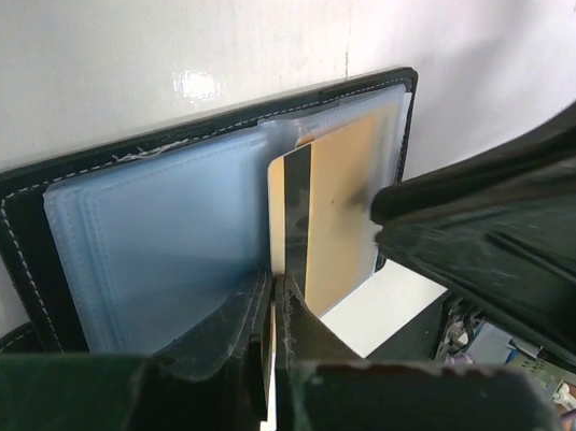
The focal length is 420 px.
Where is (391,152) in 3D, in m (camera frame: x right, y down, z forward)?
(0.045, -0.028, 0.185)

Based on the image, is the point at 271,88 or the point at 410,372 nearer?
the point at 410,372

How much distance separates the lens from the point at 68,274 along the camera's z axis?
0.103 m

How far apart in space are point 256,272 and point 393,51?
0.101 meters

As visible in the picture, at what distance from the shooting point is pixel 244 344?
82 mm

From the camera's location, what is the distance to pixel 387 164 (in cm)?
18.6

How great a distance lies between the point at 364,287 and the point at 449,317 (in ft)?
0.531

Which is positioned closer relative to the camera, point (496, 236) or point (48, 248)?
point (48, 248)

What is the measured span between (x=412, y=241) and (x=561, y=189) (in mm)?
47

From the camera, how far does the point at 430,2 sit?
171 millimetres

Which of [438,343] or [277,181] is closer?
[277,181]

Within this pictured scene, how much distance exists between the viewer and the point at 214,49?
0.113m

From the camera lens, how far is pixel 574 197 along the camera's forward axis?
0.127 meters

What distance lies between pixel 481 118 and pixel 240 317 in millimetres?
212

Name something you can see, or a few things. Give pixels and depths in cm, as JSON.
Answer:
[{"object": "black card holder", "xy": [152, 240], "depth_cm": 11.5}, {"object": "gold credit card", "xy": [341, 218], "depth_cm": 17.3}]

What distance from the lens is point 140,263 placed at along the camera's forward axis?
0.377ft

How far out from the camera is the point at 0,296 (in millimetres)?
99

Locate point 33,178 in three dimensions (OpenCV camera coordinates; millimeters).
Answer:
(-55, -8, 91)
